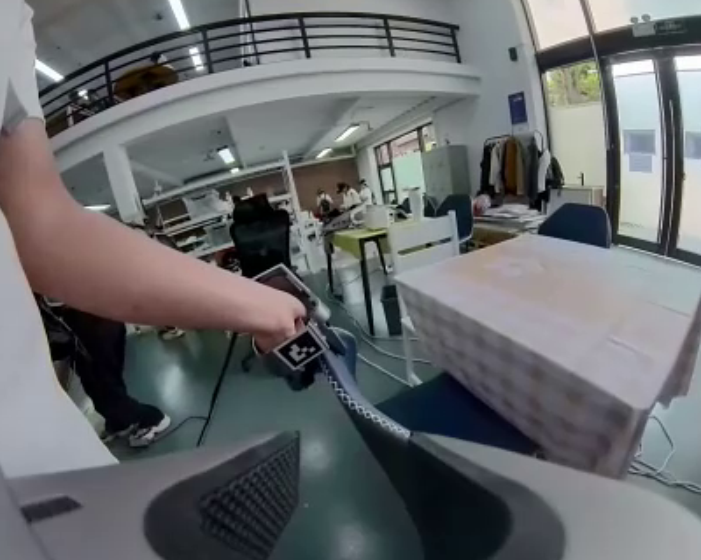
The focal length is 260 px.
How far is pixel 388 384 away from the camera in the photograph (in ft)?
4.68

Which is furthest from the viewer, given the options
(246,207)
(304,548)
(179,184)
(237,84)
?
(179,184)

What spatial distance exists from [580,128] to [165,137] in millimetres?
5860

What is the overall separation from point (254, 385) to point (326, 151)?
16.318 ft

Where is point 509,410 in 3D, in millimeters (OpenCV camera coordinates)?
(332, 267, 462)

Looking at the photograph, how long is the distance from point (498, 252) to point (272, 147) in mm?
5343

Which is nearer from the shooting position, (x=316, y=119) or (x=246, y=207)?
(x=246, y=207)

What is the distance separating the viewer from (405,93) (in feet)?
11.99

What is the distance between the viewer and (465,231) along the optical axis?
7.747 feet

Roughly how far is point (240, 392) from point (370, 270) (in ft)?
7.44

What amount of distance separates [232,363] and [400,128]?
5.50 meters

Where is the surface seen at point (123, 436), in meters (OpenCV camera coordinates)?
(-1.522, 0.994, 1.269)

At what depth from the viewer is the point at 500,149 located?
3399 millimetres

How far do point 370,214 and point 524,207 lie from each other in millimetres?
2511

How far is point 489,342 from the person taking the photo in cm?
48.0

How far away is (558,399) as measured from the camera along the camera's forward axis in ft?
1.11

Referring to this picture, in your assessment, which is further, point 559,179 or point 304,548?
point 559,179

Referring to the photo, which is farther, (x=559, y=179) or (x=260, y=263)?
(x=559, y=179)

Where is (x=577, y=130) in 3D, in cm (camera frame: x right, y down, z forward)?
(301.2, -210.9, 270.5)

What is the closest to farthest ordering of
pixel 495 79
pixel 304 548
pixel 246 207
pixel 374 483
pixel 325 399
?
pixel 304 548 < pixel 374 483 < pixel 325 399 < pixel 246 207 < pixel 495 79

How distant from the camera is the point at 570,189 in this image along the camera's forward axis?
106.48 inches

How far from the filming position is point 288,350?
307 millimetres

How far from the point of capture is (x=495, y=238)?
3.08m
